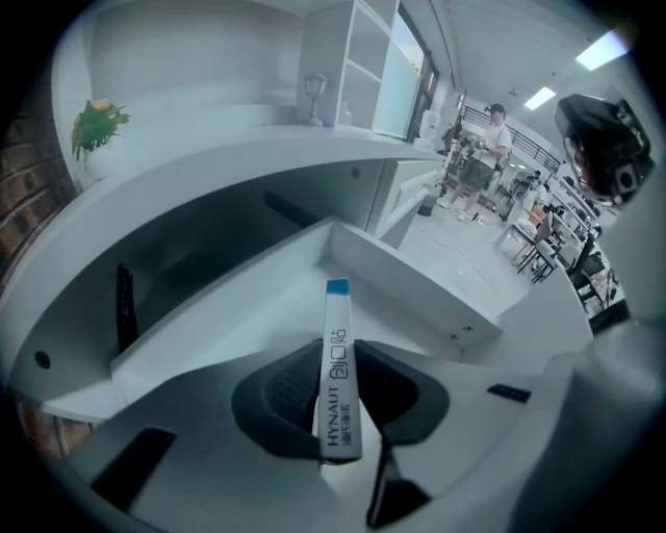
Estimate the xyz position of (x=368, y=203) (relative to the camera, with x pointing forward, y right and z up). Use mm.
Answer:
(216, 49, 90)

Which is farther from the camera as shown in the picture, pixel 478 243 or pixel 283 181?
pixel 478 243

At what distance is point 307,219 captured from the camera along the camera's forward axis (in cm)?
31.6

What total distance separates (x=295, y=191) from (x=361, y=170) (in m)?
0.16

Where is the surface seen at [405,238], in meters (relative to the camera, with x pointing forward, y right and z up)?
(1.434, 0.678, 0.260)

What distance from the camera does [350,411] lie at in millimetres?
68

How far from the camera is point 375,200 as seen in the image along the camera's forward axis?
21.0 centimetres

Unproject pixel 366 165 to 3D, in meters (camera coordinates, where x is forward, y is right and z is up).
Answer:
(0.184, 0.042, 0.133)

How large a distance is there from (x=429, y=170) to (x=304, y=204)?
0.37 metres

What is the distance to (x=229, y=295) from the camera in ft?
0.49

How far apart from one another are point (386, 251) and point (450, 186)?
396.8 cm

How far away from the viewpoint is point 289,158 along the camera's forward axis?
63 mm

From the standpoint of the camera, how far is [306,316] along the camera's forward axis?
216 mm

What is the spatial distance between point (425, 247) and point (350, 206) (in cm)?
144.9

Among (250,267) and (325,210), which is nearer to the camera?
(250,267)

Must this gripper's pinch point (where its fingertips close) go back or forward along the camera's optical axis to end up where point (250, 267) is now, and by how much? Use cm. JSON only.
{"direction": "forward", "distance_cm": 4.7}

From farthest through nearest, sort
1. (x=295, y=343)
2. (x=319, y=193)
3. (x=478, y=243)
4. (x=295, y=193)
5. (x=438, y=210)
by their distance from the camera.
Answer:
(x=438, y=210) > (x=478, y=243) > (x=295, y=193) > (x=319, y=193) > (x=295, y=343)

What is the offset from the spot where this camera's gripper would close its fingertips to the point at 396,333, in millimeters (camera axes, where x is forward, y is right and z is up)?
(101, 83, -46)

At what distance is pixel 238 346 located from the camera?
0.571 feet

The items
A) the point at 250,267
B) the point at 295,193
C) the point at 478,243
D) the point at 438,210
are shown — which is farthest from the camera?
the point at 438,210

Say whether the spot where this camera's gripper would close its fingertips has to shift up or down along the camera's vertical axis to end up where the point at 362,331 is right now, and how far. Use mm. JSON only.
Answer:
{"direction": "down", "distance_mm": 40}

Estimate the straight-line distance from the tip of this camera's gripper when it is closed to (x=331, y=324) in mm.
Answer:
15

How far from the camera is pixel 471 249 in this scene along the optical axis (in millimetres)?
1527

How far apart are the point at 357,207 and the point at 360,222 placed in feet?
0.08

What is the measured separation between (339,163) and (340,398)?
0.861ft

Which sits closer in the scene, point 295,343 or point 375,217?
point 295,343

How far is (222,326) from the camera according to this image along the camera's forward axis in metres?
0.16
